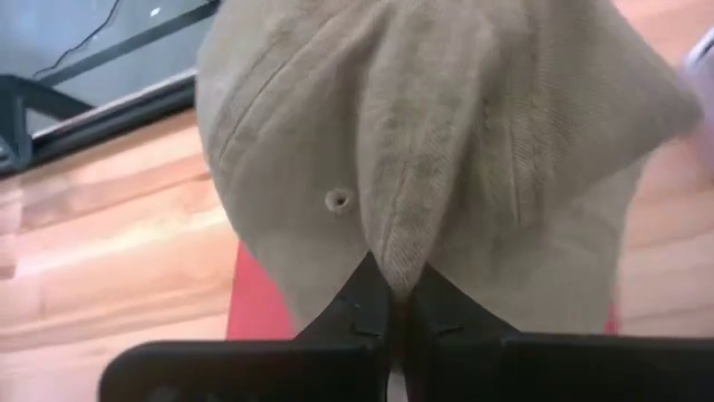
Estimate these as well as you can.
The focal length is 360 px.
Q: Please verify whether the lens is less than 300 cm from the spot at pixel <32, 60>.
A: Yes
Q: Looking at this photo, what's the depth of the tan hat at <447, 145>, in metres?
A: ~0.088 m
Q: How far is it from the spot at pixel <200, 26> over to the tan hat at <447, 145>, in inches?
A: ~70.7 in
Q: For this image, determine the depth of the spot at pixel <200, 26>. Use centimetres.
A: ~156.2 cm
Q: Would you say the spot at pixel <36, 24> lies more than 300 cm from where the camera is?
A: No
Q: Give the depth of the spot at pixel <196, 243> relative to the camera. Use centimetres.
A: ~30.0 cm
